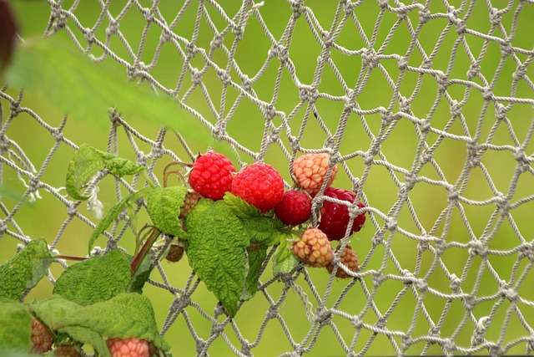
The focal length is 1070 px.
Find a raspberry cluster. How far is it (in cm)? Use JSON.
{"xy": [288, 201], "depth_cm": 38.7}
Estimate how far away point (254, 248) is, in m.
0.391
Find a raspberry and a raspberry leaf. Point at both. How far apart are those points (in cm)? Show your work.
Raspberry: at (259, 186), depth ≈ 38.1 cm
Raspberry leaf: at (218, 250), depth ≈ 37.7 cm
Offset in the image plane ≈ 2.7 cm
Depth offset = 38.1 − 37.7 = 0.4 cm
Total distance = √(offset in the image plane² + depth offset²) = √(2.7² + 0.4²) = 2.7 cm
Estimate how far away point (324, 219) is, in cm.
39.4
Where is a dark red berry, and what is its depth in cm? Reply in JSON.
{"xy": [339, 214], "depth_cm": 39.2}
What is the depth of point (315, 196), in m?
0.393
